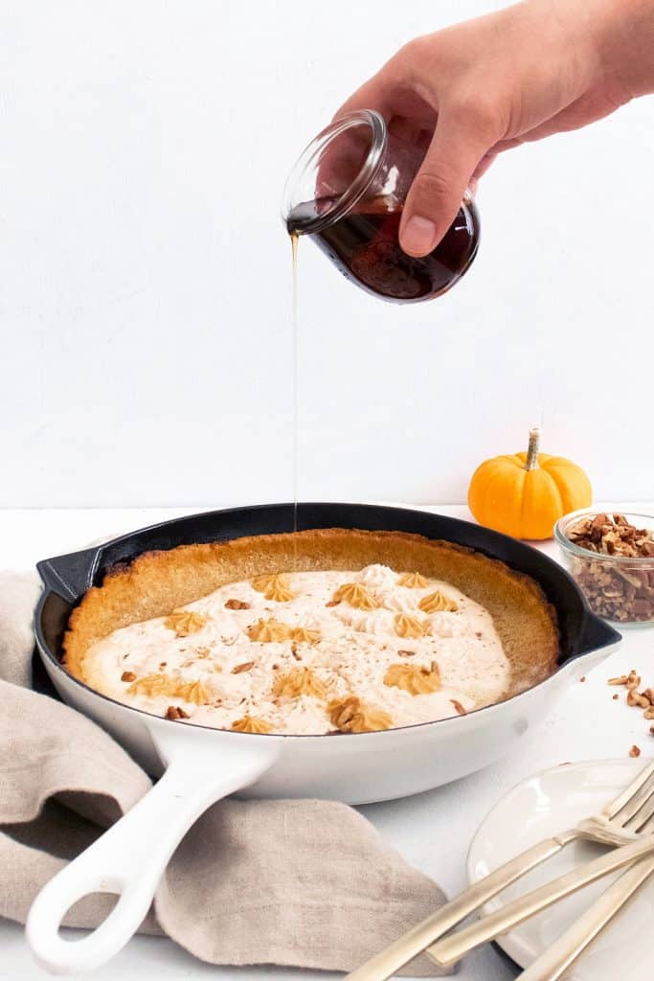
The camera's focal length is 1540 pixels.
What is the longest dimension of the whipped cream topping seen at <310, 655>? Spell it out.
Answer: Twenty centimetres
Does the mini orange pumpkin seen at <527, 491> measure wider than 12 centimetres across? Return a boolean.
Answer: False
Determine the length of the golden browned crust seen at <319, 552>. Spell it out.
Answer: Twenty-three centimetres
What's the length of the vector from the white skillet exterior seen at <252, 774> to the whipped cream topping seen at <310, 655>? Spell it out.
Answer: Thirteen centimetres
